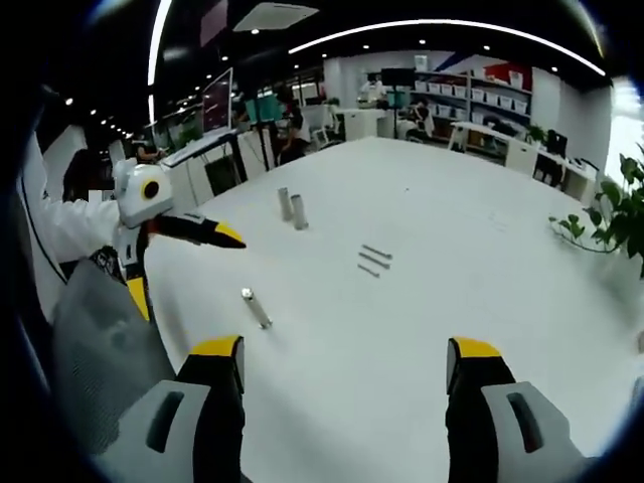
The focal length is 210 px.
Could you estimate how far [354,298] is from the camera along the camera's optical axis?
268 millimetres

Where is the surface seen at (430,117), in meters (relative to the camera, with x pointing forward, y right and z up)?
(3.581, 1.991, 2.712)

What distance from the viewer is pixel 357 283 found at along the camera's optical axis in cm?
28.7

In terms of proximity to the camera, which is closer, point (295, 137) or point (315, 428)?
point (315, 428)

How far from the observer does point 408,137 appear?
3.65 meters

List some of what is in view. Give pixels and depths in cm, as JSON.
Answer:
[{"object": "lone pin", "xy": [254, 307], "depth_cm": 21.4}]

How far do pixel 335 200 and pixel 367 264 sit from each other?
21.4cm

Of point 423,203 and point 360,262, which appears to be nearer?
point 360,262

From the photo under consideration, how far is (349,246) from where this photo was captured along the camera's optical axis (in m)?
0.35

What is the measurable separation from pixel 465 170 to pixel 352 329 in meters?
0.70

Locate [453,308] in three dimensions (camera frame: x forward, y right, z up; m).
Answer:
(0.236, 0.151, -0.079)

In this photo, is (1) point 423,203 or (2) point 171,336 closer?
(2) point 171,336

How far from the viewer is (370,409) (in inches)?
6.24

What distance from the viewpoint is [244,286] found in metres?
0.30

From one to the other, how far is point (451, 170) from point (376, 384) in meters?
0.69

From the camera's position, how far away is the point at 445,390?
15.9 cm

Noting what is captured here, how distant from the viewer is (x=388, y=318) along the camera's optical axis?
0.24 metres

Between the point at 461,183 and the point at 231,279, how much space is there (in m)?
0.62
